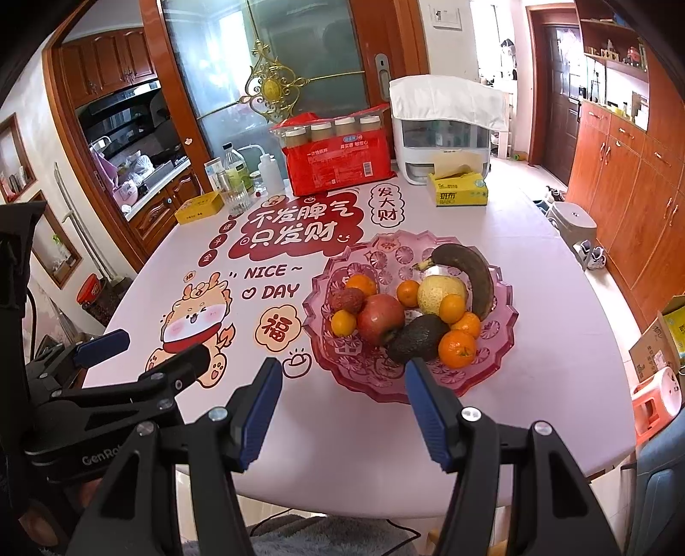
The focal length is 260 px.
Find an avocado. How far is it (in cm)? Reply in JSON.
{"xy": [418, 338], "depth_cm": 29.9}
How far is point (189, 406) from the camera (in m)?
0.338
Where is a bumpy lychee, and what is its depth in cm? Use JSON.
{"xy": [348, 300], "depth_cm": 32.9}
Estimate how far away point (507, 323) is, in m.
0.271
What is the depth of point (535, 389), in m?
0.265
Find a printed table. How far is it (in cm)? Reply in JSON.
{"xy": [535, 240], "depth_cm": 44.3}
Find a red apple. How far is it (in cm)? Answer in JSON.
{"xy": [381, 318], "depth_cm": 31.8}
